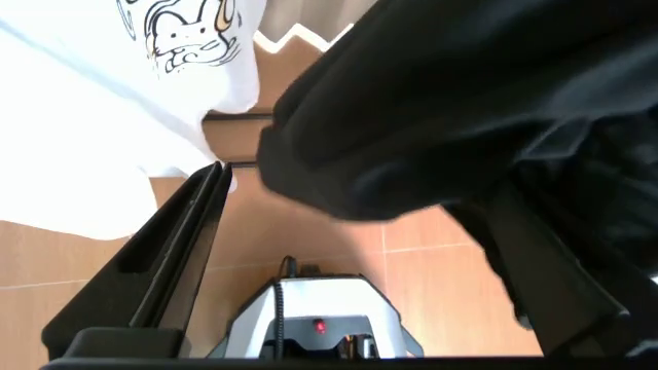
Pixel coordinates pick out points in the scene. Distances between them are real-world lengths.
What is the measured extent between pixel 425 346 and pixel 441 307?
148mm

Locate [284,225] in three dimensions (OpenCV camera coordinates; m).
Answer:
(-0.142, 0.146, 1.138)

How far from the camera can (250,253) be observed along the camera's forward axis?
110.1 cm

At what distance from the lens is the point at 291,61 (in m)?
1.200

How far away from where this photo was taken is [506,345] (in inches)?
48.59

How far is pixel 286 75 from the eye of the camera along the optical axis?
1.190m

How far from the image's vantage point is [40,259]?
0.975 metres

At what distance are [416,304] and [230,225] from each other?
708mm

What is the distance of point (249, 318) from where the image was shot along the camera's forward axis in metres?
0.840

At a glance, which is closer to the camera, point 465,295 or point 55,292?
point 55,292

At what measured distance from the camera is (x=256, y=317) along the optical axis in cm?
84.0

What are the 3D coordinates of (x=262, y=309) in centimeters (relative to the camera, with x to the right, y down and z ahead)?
(-16.0, 32.1, 84.2)

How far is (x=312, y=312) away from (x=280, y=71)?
2.649 feet

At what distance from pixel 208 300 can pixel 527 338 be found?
117.1cm

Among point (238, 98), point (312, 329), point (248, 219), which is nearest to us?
point (238, 98)

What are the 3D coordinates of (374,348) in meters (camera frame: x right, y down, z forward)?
(0.132, 0.457, 0.915)

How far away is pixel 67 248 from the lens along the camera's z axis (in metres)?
0.992

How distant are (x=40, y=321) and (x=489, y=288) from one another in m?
1.468

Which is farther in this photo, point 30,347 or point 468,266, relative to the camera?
point 468,266

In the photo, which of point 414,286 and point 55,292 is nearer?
point 55,292

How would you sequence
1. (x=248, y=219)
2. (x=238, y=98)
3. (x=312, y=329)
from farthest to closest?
(x=248, y=219)
(x=312, y=329)
(x=238, y=98)

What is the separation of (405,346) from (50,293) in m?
1.031

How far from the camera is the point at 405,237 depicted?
1221 mm
